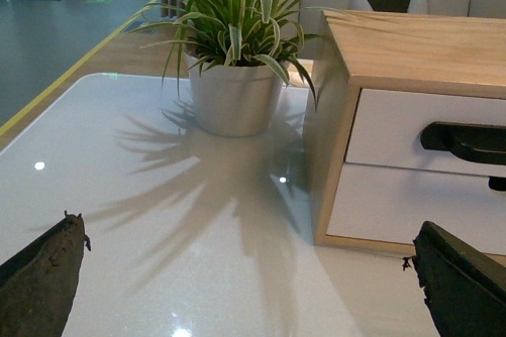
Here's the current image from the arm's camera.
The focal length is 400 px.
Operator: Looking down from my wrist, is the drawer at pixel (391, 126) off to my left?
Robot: no
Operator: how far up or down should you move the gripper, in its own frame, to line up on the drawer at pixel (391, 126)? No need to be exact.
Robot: 102 mm down
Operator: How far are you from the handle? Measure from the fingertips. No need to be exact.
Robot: 343 mm
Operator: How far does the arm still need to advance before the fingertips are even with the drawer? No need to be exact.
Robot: 256 mm
